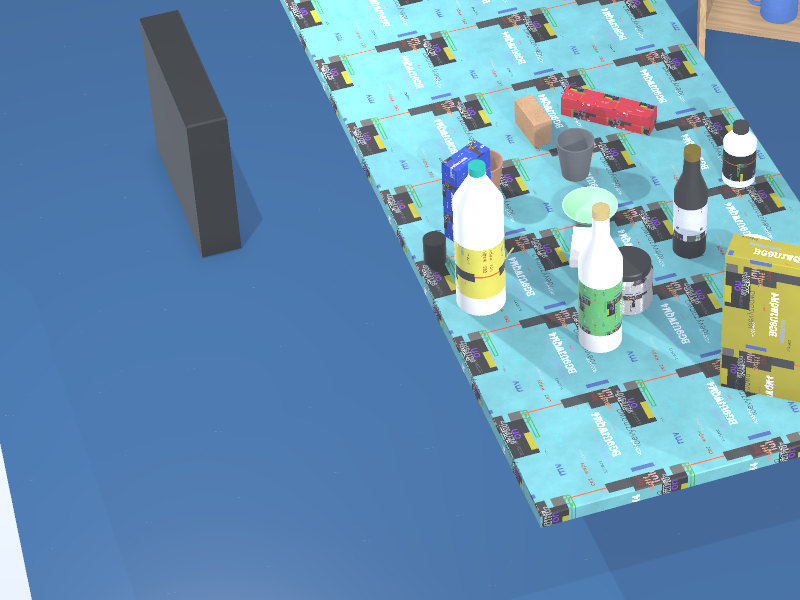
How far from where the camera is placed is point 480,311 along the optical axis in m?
4.972

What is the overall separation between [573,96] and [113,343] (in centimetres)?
132.7

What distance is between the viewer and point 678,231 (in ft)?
16.509

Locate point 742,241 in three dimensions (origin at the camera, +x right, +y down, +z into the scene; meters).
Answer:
(0.564, -0.096, 4.640)

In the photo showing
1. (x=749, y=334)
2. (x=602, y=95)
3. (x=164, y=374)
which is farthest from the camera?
(x=164, y=374)

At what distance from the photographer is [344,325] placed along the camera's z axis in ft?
20.161

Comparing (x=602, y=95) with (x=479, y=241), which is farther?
(x=602, y=95)

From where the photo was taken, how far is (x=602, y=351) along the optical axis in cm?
489.5

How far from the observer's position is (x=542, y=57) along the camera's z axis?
551.0 cm

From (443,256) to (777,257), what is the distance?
2.323ft

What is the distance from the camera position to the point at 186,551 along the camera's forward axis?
223.61 inches

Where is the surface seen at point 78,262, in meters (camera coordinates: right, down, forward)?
(-0.723, -0.084, 6.335)

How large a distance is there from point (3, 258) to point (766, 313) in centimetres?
225.8

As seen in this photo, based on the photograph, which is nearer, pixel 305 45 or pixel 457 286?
pixel 457 286

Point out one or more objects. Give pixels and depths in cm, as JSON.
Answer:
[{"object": "bottle", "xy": [600, 286], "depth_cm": 479.0}, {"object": "cylinder", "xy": [434, 249], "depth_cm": 504.6}]

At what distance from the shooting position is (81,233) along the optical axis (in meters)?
6.407

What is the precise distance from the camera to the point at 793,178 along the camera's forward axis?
6436 millimetres

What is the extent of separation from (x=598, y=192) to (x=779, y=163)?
139.6 cm
